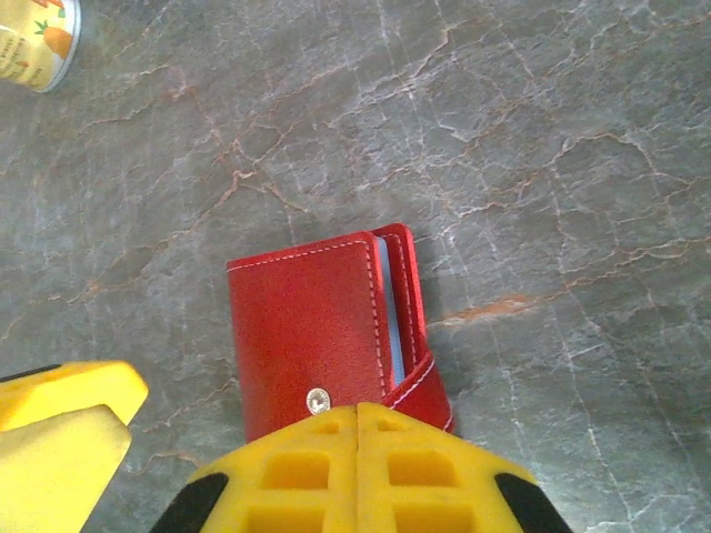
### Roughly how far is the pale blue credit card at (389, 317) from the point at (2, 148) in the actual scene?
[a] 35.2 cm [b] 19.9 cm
a

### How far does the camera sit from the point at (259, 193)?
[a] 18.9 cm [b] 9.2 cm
a

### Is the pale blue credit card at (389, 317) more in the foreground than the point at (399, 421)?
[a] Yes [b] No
b

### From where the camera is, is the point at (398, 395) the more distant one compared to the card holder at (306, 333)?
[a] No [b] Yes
a

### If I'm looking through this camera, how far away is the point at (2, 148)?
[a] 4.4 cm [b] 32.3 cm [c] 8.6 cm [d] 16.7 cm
b

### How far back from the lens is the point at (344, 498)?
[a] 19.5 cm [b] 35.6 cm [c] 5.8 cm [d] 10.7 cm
c

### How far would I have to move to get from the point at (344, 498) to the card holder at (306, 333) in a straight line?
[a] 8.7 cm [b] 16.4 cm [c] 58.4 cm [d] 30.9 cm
a

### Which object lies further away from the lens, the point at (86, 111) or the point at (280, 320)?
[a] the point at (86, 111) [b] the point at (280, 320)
a

